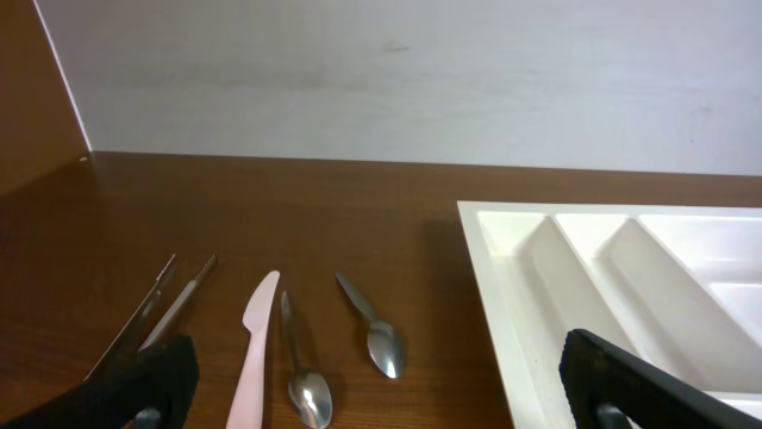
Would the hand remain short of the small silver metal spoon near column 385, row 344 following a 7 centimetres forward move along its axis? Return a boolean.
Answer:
true
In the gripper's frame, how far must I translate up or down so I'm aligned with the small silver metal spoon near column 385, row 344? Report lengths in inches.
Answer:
The gripper should go 5.5 inches down.
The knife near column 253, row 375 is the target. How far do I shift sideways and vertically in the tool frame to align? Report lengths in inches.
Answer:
Go 3.7 inches to the left and 6.1 inches down.
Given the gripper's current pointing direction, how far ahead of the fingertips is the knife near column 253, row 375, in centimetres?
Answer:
Something like 12.9 centimetres.
